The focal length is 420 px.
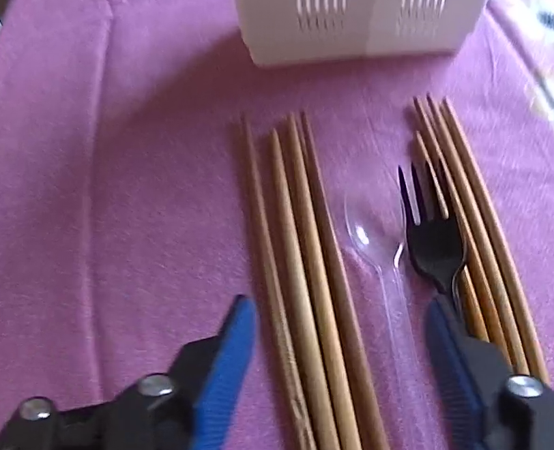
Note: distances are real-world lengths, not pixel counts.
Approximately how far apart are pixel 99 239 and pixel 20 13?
260mm

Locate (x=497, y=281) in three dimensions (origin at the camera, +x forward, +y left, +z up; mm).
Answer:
(171, -99, -27)

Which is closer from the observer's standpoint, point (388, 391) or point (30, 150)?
point (388, 391)

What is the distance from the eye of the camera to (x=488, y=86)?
0.704 ft

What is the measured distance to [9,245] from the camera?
8.11 inches

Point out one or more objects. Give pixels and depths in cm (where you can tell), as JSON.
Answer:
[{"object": "black fork", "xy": [432, 234], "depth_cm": 18.1}, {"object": "clear plastic spoon", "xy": [378, 261]}]

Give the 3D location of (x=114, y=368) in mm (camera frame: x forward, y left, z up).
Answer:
(177, 77, -66)

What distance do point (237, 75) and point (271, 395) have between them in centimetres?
17.2

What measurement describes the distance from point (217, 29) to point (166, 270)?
15.7 centimetres

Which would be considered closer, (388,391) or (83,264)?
(388,391)

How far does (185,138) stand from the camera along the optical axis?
0.219m

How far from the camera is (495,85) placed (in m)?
0.214

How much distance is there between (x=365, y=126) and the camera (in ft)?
0.692

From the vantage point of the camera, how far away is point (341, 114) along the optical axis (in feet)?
0.706

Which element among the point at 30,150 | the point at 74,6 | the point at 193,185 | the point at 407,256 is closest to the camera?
the point at 407,256

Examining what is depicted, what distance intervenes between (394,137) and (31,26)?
30.7 cm

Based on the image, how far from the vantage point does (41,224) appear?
20.9 centimetres

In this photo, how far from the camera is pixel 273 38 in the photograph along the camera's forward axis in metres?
0.208
